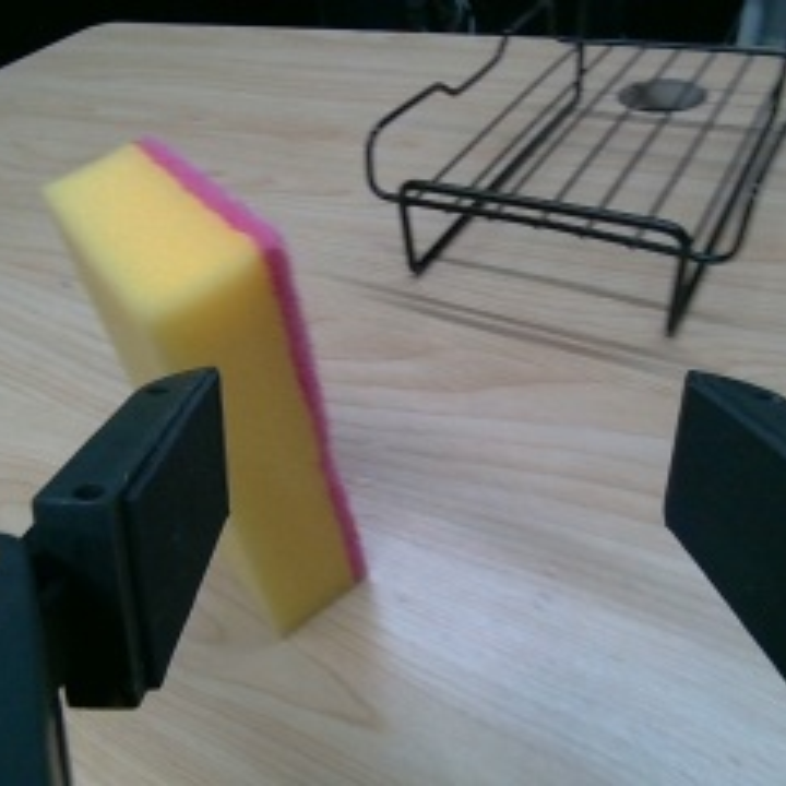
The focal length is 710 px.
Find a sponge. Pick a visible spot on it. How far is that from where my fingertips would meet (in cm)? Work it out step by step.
Where the fingertips would meet: pixel (444, 434), depth ≈ 11.2 cm
Sponge: pixel (178, 257), depth ≈ 12.6 cm
Forward = object depth - fingertip depth = 12.6 - 11.2 = 1.4 cm
Right of the fingertips ≈ -4.6 cm
Down from the fingertips ≈ -3.1 cm
Total distance = √(forward² + right² + down²) = √(1.4² + (-4.6)² + (-3.1)²) = 5.7 cm
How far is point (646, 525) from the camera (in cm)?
20.0
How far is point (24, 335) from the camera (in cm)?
31.0
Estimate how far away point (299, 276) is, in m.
0.315
